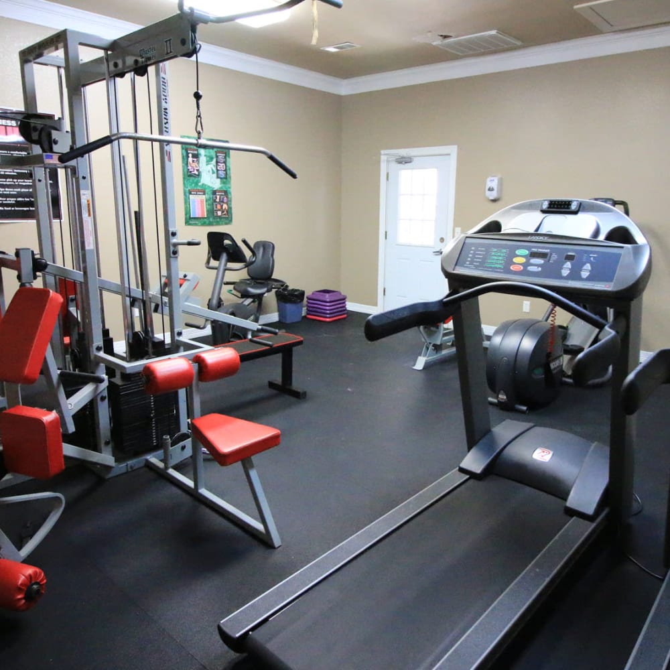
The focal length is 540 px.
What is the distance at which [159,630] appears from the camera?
1828 millimetres

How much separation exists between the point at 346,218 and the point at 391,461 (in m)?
4.48

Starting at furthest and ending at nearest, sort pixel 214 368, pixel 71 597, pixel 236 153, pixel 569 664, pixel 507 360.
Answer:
pixel 236 153
pixel 507 360
pixel 214 368
pixel 71 597
pixel 569 664

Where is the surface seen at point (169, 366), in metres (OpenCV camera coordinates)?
(-0.71, 0.14, 2.33)

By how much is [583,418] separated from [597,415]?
4.7 inches

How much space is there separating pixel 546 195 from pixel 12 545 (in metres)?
4.96

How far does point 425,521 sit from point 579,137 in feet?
13.9

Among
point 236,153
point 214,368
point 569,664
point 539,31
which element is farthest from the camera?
point 236,153

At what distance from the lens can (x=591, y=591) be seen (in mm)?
1789

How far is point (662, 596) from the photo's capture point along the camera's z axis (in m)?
1.63

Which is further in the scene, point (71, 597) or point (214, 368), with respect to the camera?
point (214, 368)

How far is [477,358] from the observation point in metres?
2.44

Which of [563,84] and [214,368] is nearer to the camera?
[214,368]

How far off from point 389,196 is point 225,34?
2.54 m

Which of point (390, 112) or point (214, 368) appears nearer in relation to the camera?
point (214, 368)

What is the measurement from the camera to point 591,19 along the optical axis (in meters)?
4.06

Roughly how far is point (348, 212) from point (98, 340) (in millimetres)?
4732

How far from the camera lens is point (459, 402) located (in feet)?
12.9

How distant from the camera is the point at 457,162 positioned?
5.75 metres

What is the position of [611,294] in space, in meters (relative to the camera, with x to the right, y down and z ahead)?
(0.89, -0.13, 1.75)

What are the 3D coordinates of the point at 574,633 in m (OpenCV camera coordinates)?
(0.71, 0.88, 1.61)

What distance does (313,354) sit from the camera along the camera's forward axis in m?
5.09

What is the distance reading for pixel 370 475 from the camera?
2875mm
